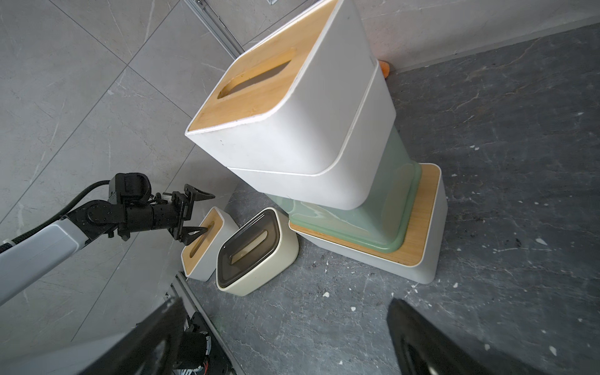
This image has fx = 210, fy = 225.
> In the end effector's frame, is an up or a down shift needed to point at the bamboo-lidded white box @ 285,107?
up
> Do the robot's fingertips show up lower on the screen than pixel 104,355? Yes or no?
no
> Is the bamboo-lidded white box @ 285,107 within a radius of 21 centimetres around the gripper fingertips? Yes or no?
yes
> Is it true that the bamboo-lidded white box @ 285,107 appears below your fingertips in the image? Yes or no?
no
